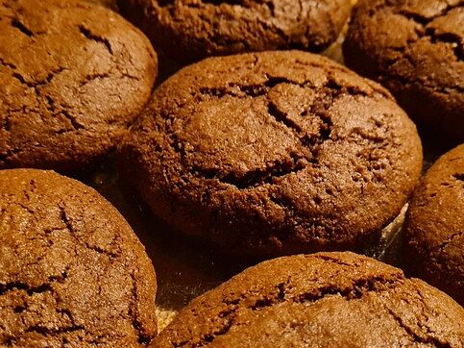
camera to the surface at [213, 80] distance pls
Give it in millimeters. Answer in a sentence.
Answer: It's about 286 mm away.
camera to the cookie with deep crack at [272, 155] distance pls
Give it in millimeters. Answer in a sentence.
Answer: It's about 269 mm away.
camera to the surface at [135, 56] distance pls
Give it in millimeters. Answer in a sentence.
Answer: It's about 298 mm away.
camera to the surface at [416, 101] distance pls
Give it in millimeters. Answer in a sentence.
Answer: It's about 303 mm away.
